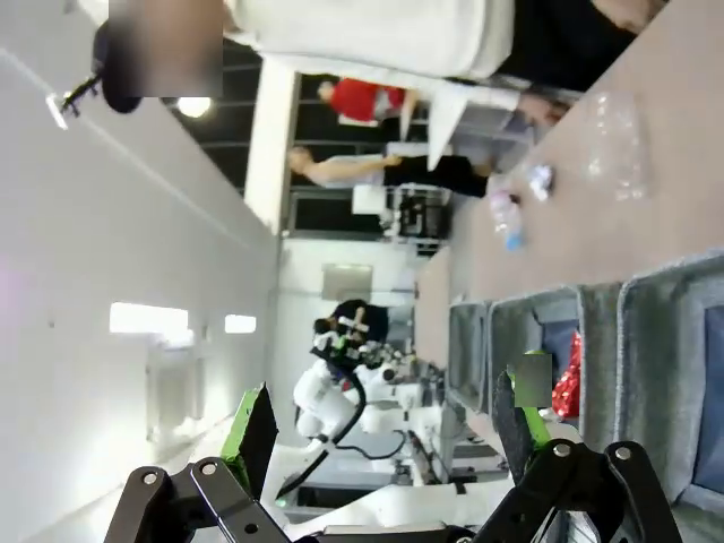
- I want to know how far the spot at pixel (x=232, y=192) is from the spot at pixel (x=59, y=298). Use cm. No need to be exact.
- 281 cm
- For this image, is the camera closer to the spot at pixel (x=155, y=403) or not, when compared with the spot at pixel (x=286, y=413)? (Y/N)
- Y
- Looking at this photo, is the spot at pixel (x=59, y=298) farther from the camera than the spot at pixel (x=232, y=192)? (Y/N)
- N
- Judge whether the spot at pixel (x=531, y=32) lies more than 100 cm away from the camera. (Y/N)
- N
